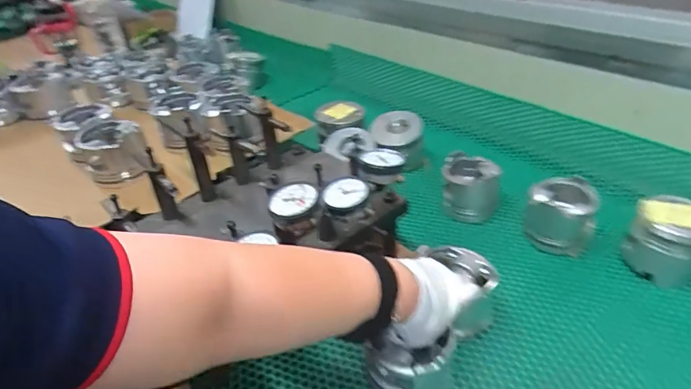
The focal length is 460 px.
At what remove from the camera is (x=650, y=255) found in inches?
25.38

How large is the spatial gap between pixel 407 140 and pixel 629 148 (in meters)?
0.397

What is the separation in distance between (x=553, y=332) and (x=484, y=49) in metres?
0.732

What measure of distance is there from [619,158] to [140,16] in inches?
58.95

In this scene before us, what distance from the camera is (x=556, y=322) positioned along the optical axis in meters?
0.610

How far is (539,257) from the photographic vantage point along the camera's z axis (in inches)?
28.40

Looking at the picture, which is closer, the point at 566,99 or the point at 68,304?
the point at 68,304

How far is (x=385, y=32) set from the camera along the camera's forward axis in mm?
1110

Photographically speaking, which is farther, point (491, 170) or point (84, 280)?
point (491, 170)

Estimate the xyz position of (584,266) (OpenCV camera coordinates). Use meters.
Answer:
(0.360, 0.108, 0.688)

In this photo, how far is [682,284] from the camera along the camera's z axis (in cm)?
61.7

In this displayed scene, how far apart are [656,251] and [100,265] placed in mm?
695

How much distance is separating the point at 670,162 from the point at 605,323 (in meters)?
0.363

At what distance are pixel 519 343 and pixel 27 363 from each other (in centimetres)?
52.5

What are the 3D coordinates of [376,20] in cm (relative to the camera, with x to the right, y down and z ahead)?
(7.3, -41.8, 109.2)

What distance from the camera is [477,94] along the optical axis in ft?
3.246

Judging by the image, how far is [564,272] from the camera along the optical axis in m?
0.691

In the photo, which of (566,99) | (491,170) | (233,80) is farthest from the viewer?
(566,99)

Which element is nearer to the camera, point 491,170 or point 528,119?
point 491,170

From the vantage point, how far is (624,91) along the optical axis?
1.260 m

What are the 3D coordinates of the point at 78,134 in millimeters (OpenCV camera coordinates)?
(-476, -106, 812)

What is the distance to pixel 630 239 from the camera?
66.0 cm

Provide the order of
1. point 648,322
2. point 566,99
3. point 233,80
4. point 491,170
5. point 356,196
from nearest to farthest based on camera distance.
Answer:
point 356,196
point 648,322
point 491,170
point 233,80
point 566,99
